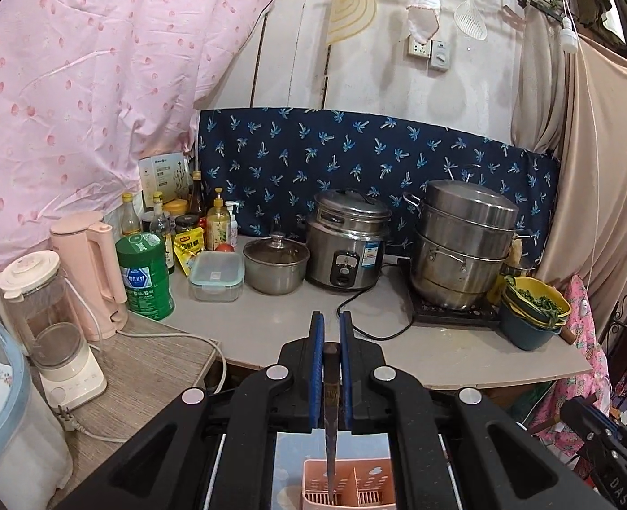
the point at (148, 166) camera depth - 757mm
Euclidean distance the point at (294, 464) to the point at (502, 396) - 733mm
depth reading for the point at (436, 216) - 644mm
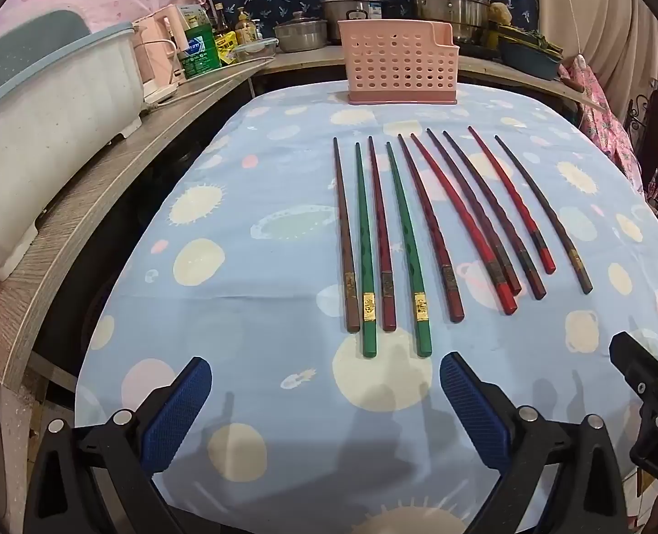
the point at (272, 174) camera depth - 278mm
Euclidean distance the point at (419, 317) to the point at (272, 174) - 208mm
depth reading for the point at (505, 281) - 162mm
